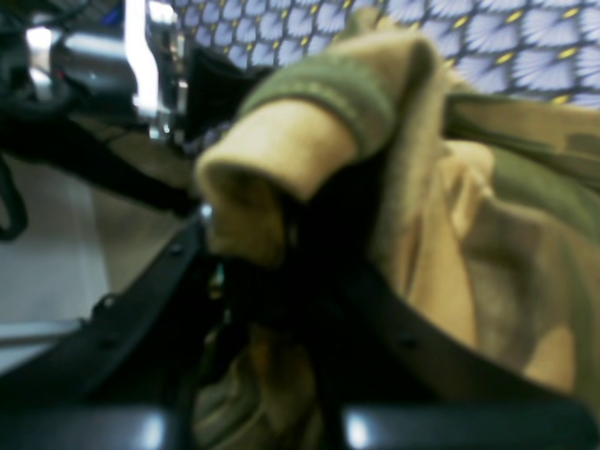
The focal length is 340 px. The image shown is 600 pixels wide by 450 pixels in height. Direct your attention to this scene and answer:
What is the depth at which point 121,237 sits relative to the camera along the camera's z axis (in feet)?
4.74

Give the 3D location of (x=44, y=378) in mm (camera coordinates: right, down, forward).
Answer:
(-38, 23, 46)

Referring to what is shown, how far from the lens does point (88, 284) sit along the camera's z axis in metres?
1.37

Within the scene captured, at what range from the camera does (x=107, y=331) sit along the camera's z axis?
0.06 meters

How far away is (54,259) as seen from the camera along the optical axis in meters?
1.33

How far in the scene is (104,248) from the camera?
1.48m

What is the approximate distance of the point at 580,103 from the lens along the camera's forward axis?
0.624ft

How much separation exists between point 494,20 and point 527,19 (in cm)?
1.7

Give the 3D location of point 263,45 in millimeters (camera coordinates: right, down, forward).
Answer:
(-32, -152, 288)

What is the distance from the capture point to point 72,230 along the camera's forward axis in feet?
4.76

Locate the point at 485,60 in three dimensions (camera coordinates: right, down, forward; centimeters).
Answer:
(10.7, -9.6, 21.3)

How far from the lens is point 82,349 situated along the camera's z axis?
0.05 meters

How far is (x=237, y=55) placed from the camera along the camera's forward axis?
0.30m
